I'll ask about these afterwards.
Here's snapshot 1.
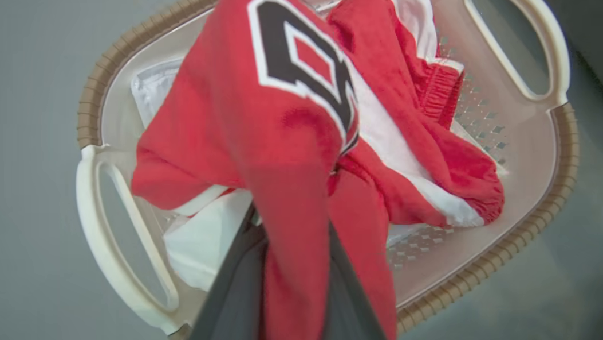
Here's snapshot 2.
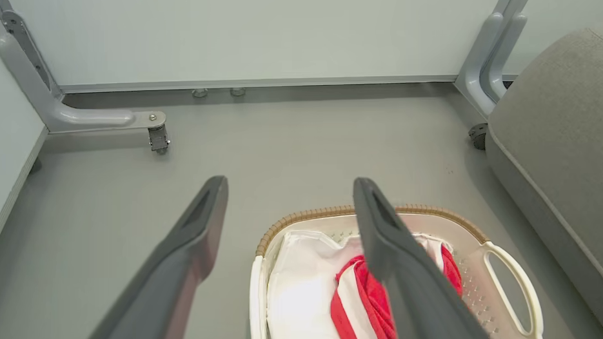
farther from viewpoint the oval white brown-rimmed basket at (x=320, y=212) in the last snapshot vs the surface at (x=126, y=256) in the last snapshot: surface at (x=126, y=256) in the last snapshot
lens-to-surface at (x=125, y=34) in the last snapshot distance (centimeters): 58
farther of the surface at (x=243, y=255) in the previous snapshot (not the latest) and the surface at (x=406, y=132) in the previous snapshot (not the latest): surface at (x=406, y=132) in the previous snapshot (not the latest)
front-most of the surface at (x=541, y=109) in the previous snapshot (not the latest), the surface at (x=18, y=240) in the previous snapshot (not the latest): surface at (x=541, y=109) in the previous snapshot (not the latest)
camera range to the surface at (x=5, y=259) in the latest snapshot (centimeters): 46
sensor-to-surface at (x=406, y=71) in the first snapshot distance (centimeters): 20
